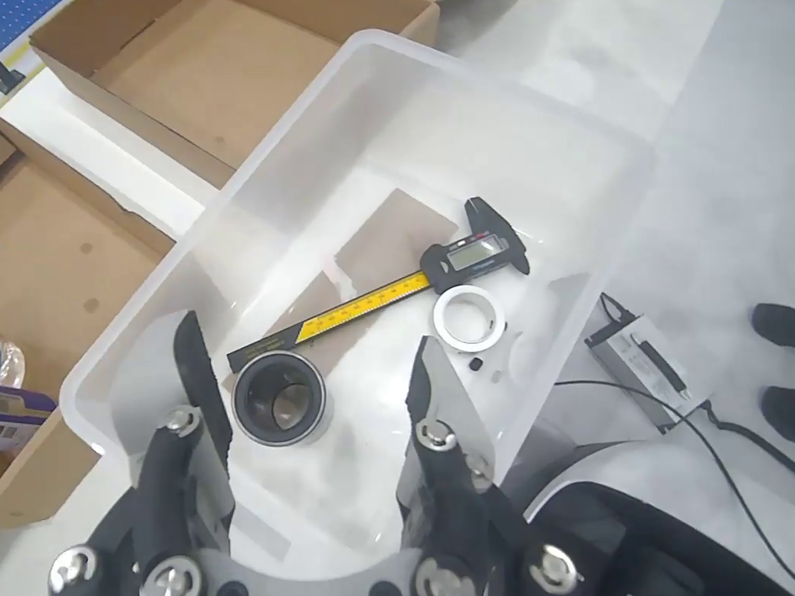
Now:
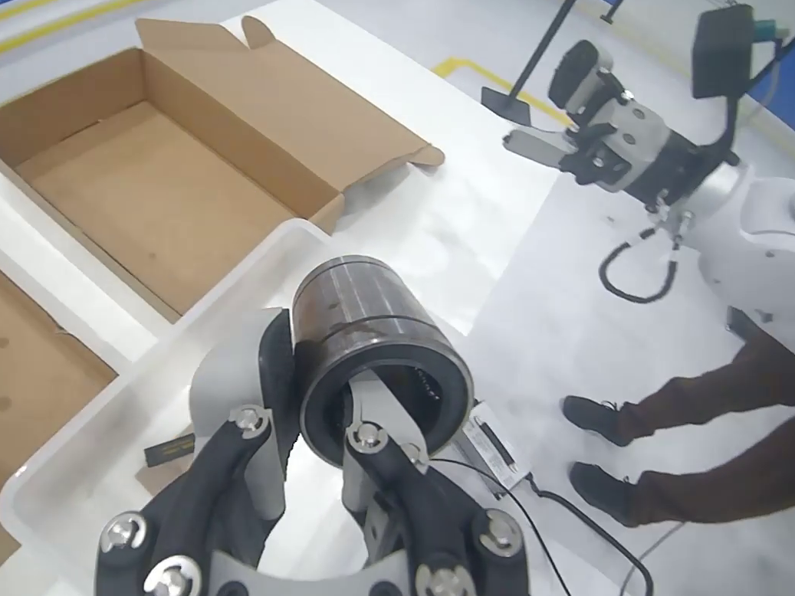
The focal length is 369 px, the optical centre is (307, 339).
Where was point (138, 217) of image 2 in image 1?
[201, 104]
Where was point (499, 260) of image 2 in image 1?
[671, 79]
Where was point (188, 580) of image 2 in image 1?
on the gripper
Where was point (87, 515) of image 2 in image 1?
hidden
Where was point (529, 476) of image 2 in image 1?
[706, 404]
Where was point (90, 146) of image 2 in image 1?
[149, 47]
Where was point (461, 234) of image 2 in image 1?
[612, 51]
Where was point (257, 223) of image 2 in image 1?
hidden
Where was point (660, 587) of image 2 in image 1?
out of view
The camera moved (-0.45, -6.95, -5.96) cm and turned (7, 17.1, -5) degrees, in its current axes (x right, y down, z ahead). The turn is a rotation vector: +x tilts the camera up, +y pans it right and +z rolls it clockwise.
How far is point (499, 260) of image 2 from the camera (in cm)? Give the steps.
Match in image 1: (671, 79)
Lens distortion: too large to triangulate
Depth by eye ≈ 48.4 cm
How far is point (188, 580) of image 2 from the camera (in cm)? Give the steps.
Match in image 1: it moves with the camera, so can't triangulate
Depth by eye ≈ 6.1 cm
